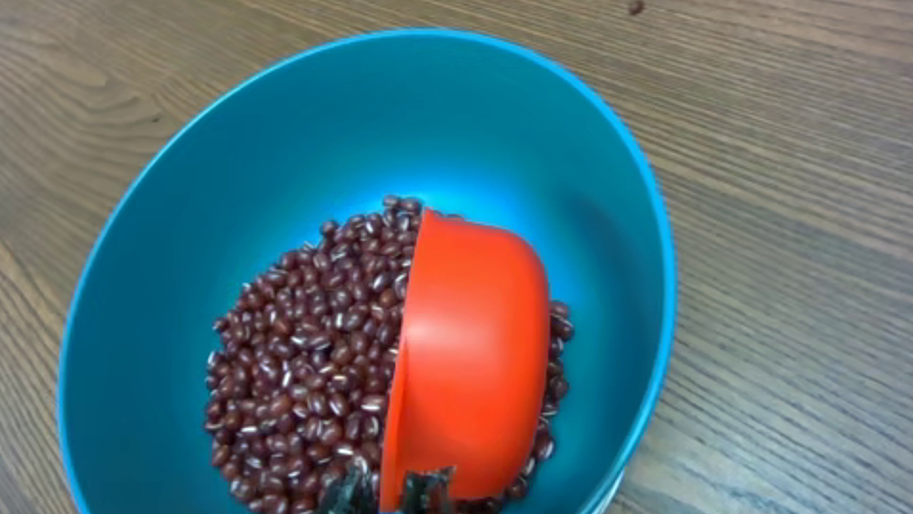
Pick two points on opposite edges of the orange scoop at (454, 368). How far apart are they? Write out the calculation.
Real size ≈ 2.9 cm
Endpoints: (397, 359), (543, 382)
Size in pixels = √((543 − 397)² + (382 − 359)²) = 148 px
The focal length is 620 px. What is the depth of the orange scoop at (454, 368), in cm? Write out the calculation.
Distance from the camera = focal length × real size ÷ size in pixels = 620 × 2.9 ÷ 148 = 12.1 cm
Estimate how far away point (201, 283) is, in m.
0.223
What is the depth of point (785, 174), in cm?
23.9
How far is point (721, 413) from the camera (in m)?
0.211
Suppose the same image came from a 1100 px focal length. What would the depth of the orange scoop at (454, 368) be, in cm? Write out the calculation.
Distance from the camera = focal length × real size ÷ size in pixels = 1100 × 2.9 ÷ 148 = 21.6 cm
